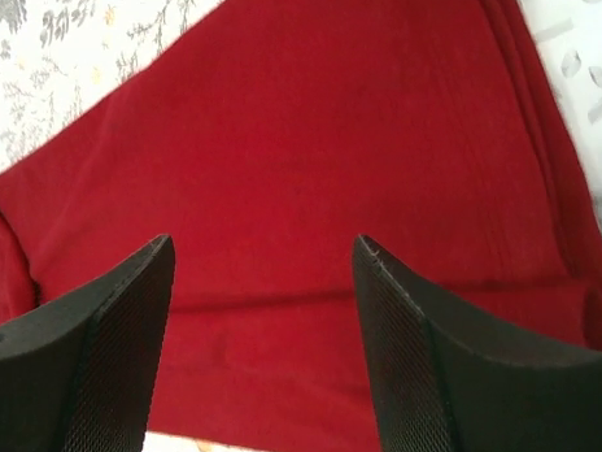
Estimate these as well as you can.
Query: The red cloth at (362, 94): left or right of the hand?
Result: That's right.
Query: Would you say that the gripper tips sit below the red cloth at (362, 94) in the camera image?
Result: Yes.
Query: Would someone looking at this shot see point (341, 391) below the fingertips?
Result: Yes.
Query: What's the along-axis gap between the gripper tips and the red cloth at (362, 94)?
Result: I'd say 69 mm.
